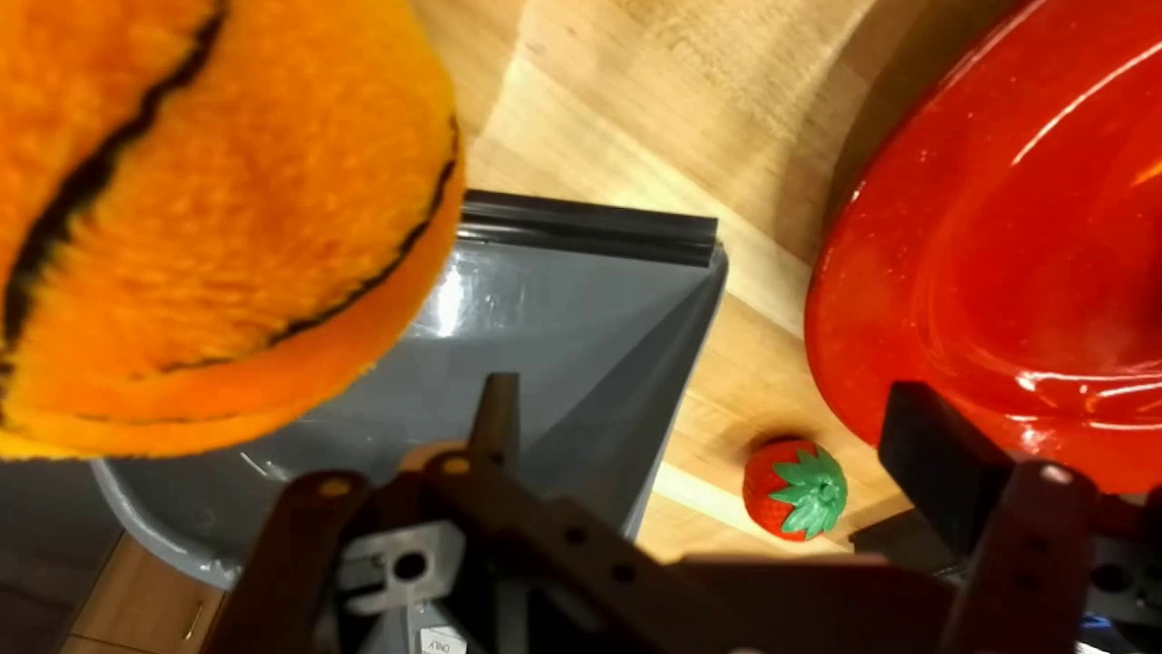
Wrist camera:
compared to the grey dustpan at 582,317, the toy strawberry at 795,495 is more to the right in this shot.
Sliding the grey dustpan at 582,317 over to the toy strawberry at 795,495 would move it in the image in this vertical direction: down.
